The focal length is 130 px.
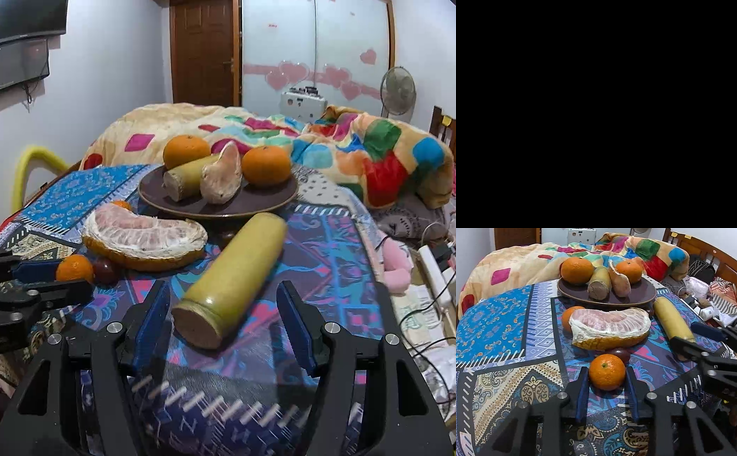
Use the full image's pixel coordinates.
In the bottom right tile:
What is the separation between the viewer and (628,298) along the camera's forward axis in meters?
0.225

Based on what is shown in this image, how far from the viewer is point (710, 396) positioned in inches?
4.36

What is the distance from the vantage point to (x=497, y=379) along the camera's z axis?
0.385ft

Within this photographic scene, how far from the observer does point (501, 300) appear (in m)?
0.225

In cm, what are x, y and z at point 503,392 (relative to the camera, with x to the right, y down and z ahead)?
(-10.0, 5.4, 10.9)

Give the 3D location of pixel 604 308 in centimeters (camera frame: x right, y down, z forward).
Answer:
(1.2, -5.2, 20.0)

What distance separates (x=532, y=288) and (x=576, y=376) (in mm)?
233

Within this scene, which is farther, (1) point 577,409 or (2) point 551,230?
(2) point 551,230

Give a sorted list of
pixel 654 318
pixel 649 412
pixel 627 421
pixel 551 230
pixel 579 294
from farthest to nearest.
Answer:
pixel 551 230
pixel 579 294
pixel 654 318
pixel 627 421
pixel 649 412

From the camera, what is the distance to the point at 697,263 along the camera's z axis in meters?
0.733

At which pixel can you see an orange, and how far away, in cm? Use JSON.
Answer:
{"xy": [607, 372], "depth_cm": 10.5}

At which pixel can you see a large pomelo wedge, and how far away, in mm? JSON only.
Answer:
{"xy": [610, 327], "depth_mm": 135}

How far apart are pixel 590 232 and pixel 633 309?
5.526 ft

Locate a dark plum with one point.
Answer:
[621, 354]

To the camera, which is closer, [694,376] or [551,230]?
[694,376]

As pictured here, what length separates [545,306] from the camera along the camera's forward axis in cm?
21.0

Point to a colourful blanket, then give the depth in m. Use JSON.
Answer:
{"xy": [525, 262], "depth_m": 0.431}

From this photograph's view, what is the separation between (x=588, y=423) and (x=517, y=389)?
7.9 cm

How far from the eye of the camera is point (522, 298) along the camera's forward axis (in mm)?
232

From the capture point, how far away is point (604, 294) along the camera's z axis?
201mm

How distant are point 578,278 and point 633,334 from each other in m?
0.161

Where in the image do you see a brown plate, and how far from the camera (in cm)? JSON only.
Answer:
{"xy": [635, 297], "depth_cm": 22.9}
